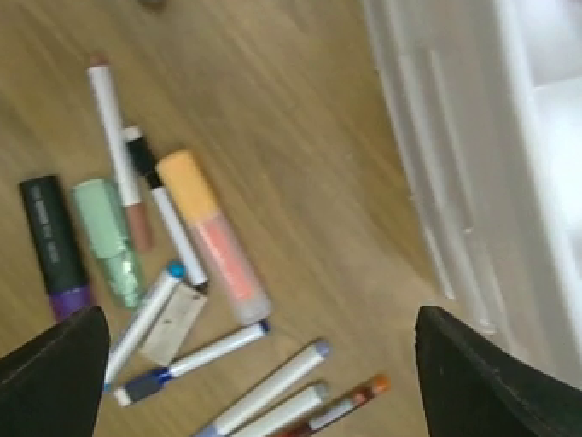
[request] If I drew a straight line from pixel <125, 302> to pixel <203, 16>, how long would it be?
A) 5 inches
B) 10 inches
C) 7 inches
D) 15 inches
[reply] C) 7 inches
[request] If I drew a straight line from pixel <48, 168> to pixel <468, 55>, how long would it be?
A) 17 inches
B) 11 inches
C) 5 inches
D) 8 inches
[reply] B) 11 inches
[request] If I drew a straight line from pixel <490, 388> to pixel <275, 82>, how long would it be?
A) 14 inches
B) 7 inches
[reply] A) 14 inches
